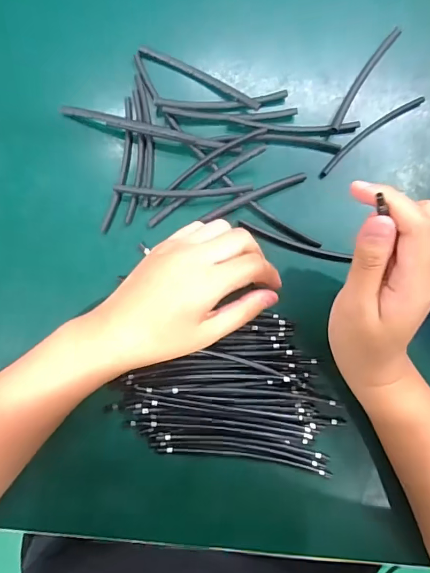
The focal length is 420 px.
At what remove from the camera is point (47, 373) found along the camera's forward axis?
276 millimetres

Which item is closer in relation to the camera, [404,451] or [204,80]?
[404,451]

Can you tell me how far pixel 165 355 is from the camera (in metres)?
0.297

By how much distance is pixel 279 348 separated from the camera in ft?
1.106

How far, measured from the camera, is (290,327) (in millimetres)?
346

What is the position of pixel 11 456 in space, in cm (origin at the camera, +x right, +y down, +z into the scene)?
(-13.4, 11.2, 27.5)

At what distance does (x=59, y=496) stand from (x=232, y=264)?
0.225 m

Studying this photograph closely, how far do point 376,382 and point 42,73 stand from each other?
376 millimetres

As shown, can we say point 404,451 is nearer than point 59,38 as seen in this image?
Yes

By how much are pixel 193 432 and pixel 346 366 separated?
131mm

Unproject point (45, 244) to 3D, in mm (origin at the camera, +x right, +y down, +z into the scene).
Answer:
(-139, -34, 342)

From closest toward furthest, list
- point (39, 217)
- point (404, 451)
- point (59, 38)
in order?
1. point (404, 451)
2. point (39, 217)
3. point (59, 38)

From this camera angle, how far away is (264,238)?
1.189 ft

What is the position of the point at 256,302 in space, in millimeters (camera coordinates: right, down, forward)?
(31, 12, 314)

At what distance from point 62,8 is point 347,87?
10.80 inches

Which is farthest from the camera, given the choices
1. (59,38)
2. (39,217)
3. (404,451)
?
(59,38)

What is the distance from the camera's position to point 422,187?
1.223 feet

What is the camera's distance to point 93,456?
1.103 ft

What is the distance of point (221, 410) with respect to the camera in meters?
0.337

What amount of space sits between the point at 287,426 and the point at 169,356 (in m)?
0.118

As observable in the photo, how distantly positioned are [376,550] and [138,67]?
17.66 inches

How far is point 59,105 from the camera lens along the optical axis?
35.7 centimetres

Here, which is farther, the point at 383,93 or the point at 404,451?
the point at 383,93
